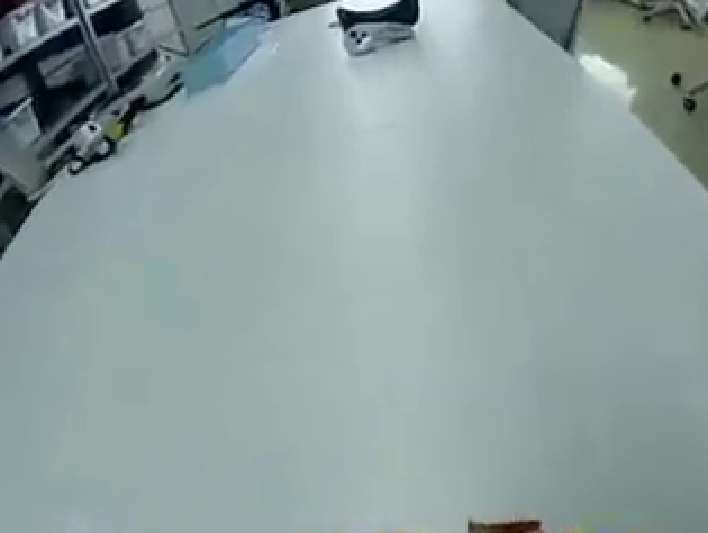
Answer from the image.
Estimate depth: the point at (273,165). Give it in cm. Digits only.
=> 58.5
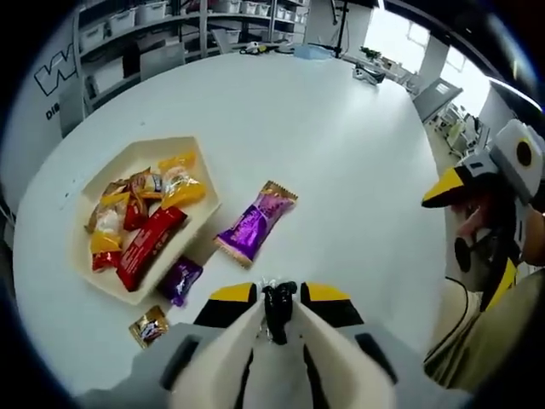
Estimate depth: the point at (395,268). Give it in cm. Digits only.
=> 15.2
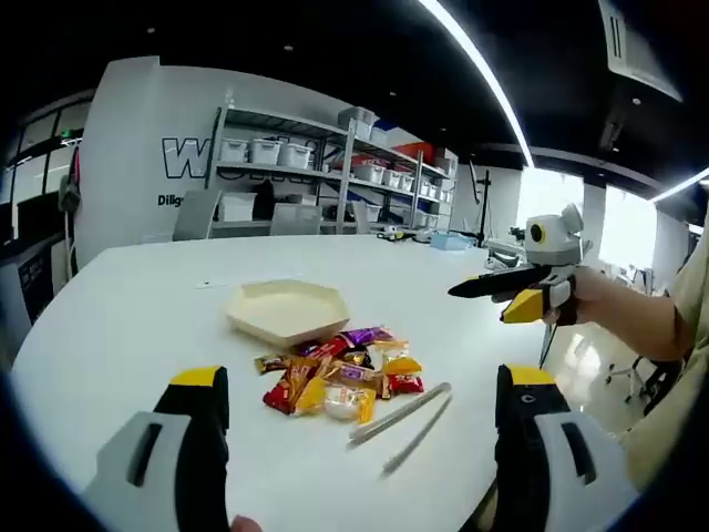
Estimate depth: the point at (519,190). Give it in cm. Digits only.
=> 414.8
